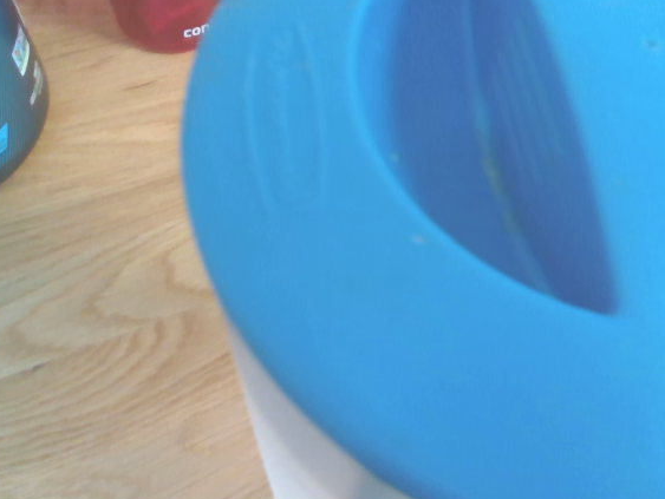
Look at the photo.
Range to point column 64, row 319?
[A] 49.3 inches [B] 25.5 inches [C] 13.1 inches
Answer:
[C] 13.1 inches
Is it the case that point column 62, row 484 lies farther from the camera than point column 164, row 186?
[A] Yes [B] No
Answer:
[B] No
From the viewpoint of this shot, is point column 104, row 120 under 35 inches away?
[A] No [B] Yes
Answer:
[B] Yes
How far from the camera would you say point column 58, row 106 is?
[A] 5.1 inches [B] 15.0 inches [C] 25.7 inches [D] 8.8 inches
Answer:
[B] 15.0 inches
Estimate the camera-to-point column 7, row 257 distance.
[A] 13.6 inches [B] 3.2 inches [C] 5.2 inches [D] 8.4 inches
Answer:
[A] 13.6 inches
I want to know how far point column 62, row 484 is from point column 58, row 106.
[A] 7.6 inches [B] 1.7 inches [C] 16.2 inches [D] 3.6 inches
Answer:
[A] 7.6 inches
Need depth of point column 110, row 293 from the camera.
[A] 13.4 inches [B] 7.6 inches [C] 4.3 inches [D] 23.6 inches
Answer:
[A] 13.4 inches
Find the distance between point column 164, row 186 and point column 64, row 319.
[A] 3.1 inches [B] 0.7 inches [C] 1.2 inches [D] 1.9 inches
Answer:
[A] 3.1 inches
